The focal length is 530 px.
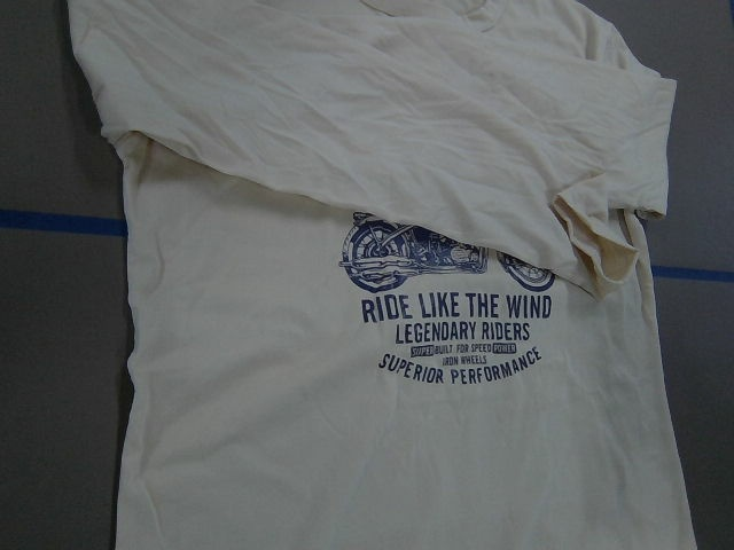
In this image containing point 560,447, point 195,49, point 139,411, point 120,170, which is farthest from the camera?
point 560,447

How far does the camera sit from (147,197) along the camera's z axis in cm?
31.0

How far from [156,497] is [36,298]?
0.399ft

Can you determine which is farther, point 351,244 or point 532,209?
point 532,209

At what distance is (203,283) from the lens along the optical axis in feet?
1.017

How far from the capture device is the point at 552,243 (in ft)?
1.336

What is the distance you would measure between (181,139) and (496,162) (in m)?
0.231

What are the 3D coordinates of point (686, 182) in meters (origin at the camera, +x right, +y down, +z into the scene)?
(0.302, -0.090, 0.504)

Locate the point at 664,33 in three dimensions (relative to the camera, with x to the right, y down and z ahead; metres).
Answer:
(0.304, -0.250, 0.543)

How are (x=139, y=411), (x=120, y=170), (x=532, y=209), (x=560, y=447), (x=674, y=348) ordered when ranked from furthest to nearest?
(x=674, y=348), (x=532, y=209), (x=560, y=447), (x=120, y=170), (x=139, y=411)

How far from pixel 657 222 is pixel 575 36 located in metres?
0.186

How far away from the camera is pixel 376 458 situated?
12.70 inches

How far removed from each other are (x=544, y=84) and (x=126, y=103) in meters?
0.330

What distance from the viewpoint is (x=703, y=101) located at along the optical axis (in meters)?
0.544

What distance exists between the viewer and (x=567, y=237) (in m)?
0.415

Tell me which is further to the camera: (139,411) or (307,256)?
(307,256)

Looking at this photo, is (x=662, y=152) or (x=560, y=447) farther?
(x=662, y=152)

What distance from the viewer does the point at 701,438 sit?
43.8 cm

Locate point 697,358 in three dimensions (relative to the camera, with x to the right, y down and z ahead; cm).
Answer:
(28.4, 6.9, 45.7)

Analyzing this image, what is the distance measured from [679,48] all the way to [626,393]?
1.224 ft

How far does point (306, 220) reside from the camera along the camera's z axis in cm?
34.4

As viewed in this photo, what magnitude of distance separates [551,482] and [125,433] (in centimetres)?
27.5

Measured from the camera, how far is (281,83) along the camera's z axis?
0.359 metres
